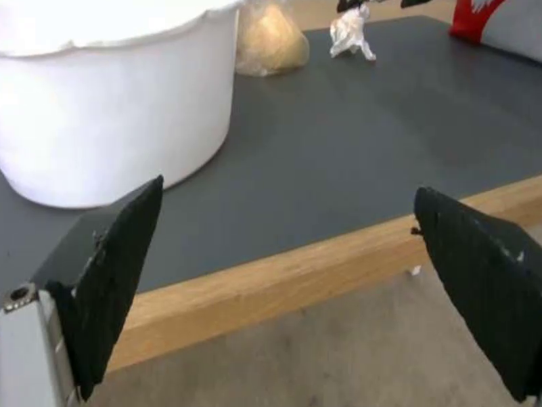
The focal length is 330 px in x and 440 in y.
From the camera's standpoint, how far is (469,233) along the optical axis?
97 mm

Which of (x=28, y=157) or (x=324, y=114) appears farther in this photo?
(x=324, y=114)

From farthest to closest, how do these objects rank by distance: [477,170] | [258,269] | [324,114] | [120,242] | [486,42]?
1. [486,42]
2. [324,114]
3. [477,170]
4. [258,269]
5. [120,242]

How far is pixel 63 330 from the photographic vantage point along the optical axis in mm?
74

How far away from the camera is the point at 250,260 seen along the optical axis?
200mm

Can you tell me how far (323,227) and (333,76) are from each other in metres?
0.233

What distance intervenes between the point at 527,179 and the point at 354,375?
939 mm

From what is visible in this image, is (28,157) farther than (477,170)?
No

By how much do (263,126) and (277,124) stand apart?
0.015 m

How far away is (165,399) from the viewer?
3.390 feet

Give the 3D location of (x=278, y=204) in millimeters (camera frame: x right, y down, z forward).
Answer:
(5, 0, 236)

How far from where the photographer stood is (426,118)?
32.4 centimetres

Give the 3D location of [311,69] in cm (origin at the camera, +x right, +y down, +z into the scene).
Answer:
(5.3, -13.2, 42.9)

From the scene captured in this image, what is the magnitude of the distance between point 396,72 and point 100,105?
1.149 ft

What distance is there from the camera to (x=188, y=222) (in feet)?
0.739

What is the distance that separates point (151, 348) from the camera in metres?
0.179

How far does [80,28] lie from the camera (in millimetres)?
332

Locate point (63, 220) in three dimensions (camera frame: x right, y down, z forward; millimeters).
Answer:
(-144, 9, 223)

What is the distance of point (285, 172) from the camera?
0.265m

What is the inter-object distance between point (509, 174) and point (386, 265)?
128 mm

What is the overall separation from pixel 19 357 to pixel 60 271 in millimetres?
19

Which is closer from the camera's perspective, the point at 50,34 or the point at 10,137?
the point at 10,137

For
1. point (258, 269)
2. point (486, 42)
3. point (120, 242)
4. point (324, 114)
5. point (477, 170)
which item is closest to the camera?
point (120, 242)
